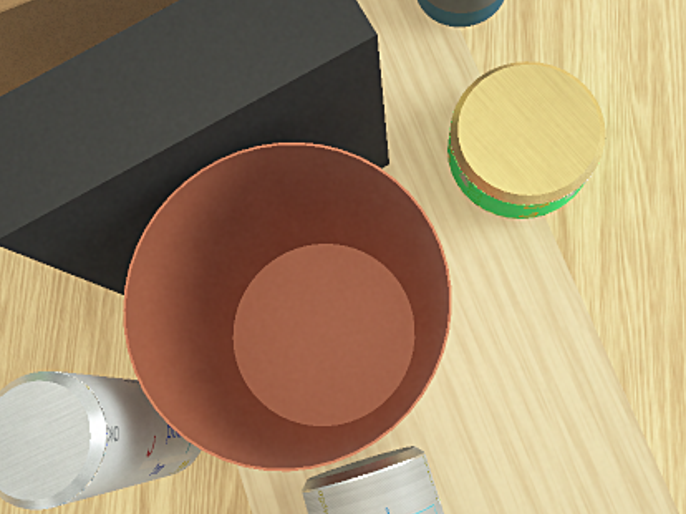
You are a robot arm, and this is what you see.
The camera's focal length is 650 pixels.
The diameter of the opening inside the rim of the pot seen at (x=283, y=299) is 0.133 m.
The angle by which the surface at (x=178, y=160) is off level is 90 degrees.
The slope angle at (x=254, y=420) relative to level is 79 degrees.
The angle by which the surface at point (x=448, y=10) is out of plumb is 1 degree.
